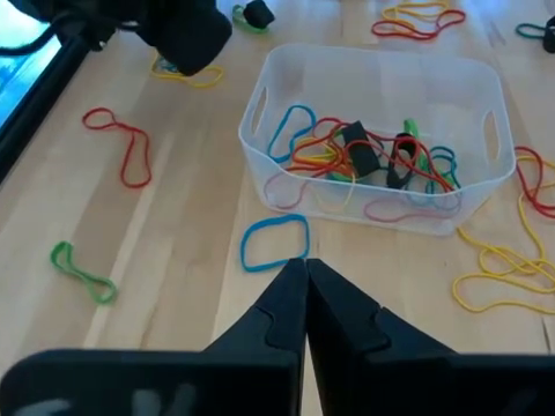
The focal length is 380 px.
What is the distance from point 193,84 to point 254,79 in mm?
73

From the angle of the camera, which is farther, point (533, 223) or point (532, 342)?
point (533, 223)

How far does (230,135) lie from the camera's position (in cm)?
39.2

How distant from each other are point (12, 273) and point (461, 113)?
0.438 m

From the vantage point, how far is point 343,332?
0.066 metres

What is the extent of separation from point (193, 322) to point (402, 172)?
22.0 centimetres

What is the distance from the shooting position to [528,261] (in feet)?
0.971

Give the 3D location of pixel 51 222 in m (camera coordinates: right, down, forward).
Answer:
(-0.205, 0.013, 0.334)

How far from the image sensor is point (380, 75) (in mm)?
355

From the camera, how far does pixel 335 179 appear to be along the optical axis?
34.3 centimetres

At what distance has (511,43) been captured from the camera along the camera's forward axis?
0.473m

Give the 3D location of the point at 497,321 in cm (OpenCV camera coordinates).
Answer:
(15.9, 8.2, 26.9)

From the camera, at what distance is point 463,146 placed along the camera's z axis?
14.63 inches

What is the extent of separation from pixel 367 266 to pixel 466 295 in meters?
0.076

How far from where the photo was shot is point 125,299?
0.947 feet

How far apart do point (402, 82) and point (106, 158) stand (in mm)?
302

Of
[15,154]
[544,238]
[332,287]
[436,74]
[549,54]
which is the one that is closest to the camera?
[332,287]

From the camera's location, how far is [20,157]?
383mm

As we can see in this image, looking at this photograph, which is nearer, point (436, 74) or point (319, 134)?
point (436, 74)

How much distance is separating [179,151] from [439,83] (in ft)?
0.849

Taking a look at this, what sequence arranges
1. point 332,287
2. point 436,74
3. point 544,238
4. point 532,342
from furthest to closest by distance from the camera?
point 436,74 → point 544,238 → point 532,342 → point 332,287

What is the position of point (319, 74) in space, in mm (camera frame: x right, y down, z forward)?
(41, -131, 370)
